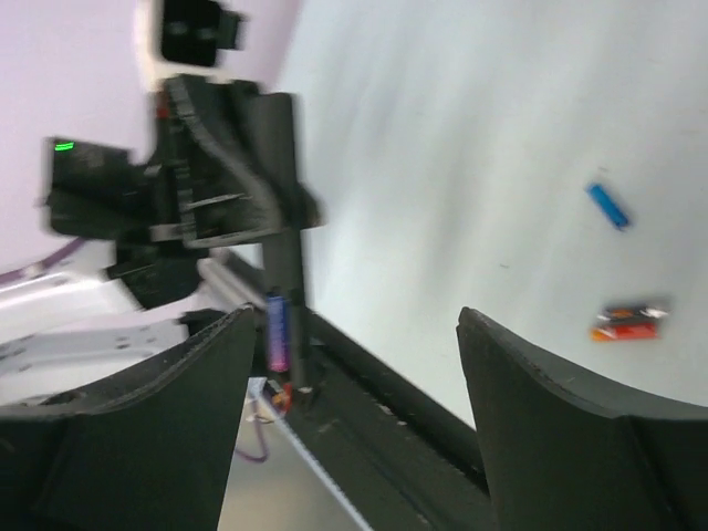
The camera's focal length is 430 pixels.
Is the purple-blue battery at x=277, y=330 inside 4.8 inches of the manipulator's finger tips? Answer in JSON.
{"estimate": true}
